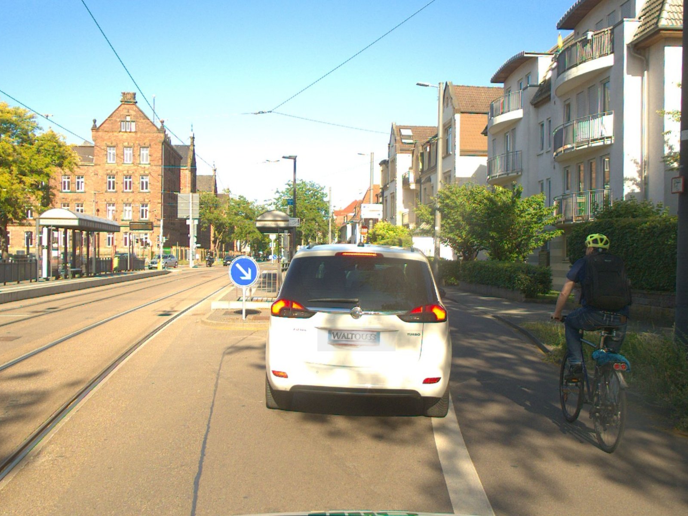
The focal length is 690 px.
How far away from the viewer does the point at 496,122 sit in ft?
123

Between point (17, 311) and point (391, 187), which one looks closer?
point (17, 311)

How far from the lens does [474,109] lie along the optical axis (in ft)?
165

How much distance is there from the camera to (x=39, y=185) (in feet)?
190

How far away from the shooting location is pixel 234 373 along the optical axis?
900 centimetres

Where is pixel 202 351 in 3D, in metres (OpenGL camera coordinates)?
(-2.25, -1.42, -11.01)

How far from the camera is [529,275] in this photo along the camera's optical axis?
23.6 meters

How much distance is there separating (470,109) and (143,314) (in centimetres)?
3746

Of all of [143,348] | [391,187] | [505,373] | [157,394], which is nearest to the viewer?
[157,394]

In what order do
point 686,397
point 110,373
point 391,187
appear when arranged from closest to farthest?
point 686,397 → point 110,373 → point 391,187

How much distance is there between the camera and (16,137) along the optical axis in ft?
183

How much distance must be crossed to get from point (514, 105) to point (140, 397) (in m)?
35.0

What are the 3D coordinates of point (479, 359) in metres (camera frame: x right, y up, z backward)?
(2.14, -1.53, -11.02)

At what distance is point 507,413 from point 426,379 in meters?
1.49

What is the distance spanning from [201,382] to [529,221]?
22.6 metres

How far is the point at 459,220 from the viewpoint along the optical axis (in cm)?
3397

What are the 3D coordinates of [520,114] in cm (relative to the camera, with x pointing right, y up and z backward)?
(905, 700, -3571)

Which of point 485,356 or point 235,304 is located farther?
point 235,304

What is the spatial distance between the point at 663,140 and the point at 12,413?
23017 millimetres

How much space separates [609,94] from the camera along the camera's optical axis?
26123 millimetres

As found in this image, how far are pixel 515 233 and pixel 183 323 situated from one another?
687 inches

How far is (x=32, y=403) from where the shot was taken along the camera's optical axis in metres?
7.10

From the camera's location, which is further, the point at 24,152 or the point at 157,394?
the point at 24,152
